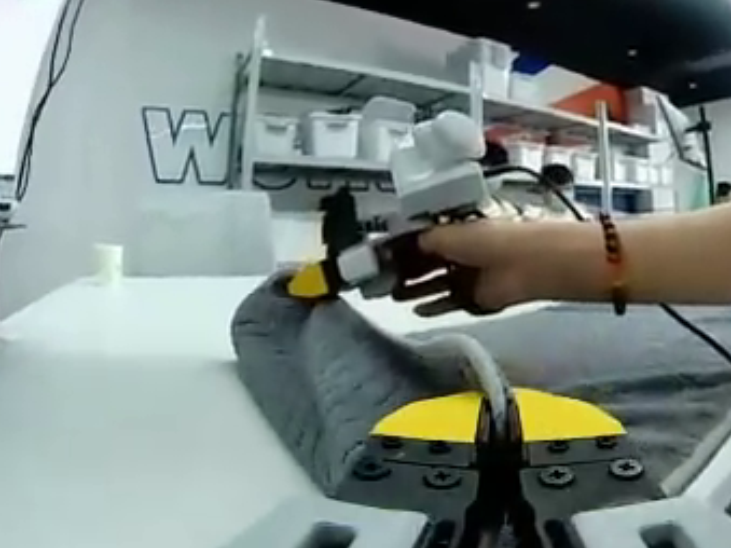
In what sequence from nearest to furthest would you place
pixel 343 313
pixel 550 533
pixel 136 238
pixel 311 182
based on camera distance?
pixel 550 533
pixel 343 313
pixel 136 238
pixel 311 182

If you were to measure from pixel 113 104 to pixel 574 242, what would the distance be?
283.6 cm

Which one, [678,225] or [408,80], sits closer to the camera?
[678,225]

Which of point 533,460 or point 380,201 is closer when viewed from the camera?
point 533,460

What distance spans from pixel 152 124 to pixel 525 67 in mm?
3291

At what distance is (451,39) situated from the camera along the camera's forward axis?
353.2 cm

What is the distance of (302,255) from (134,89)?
4.806ft

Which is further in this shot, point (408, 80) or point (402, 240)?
point (408, 80)

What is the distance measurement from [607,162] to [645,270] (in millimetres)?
3852

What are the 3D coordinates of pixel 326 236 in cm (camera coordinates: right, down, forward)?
(-23.6, -22.1, 276.3)

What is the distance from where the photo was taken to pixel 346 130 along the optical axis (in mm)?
2415

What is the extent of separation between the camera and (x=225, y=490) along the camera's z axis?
0.180 metres

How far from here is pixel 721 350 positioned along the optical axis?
263 millimetres

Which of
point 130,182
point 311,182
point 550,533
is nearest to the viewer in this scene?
point 550,533

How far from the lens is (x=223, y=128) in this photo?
2718mm

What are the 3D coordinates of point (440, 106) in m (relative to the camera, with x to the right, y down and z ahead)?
(0.538, -1.241, 3.209)

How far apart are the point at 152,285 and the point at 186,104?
6.796 feet

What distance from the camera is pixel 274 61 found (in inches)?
89.22

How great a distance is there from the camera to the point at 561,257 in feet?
0.846

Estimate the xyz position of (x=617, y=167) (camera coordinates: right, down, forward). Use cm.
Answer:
(230.0, -94.7, 364.7)

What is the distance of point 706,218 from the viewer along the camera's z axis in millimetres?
201

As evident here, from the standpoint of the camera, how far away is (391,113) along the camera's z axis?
8.423 ft

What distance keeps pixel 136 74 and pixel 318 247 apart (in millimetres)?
1570
